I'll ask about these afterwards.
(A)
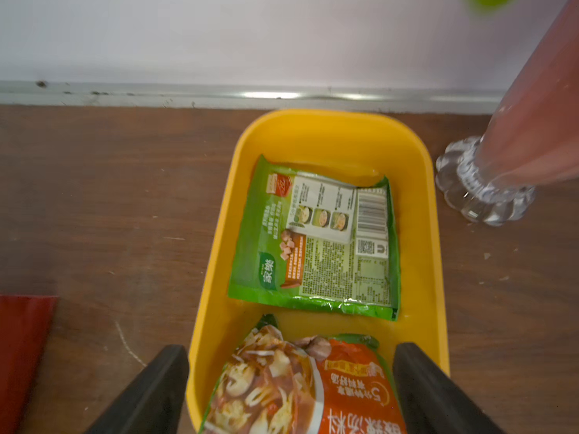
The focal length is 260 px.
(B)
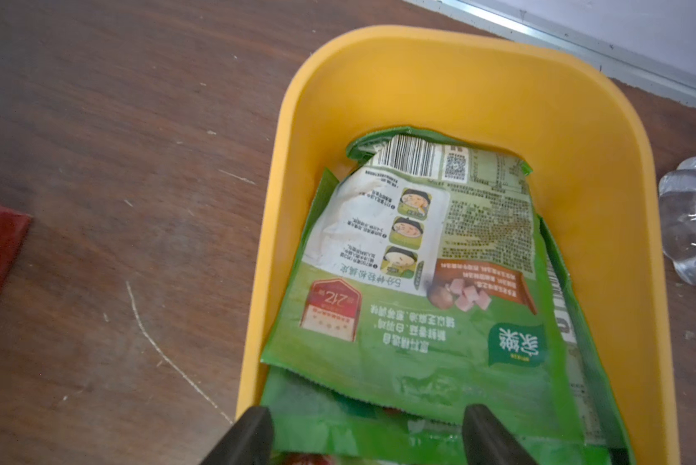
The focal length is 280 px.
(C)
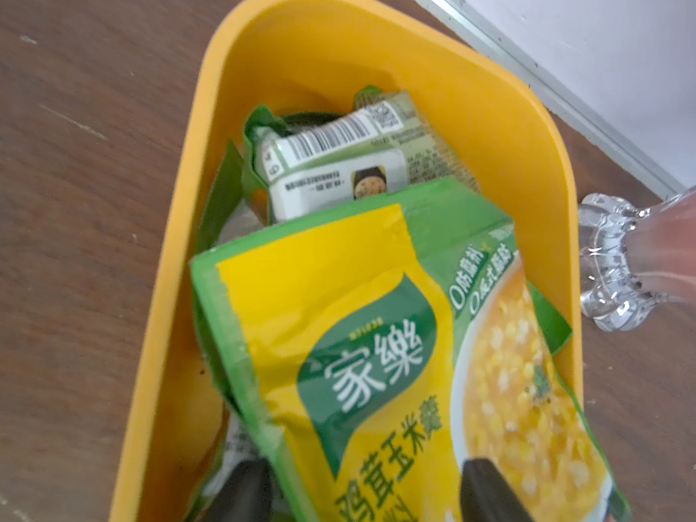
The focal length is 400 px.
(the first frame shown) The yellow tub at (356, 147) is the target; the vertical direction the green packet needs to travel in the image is up.
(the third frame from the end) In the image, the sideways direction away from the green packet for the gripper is left.
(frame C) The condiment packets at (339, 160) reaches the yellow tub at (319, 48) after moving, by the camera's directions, 0.008 metres left, 0.047 metres up and 0.030 metres forward.
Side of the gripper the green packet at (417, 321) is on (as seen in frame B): right
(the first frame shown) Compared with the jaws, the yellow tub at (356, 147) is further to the right in the image.
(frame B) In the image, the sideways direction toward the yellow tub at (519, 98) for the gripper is right.
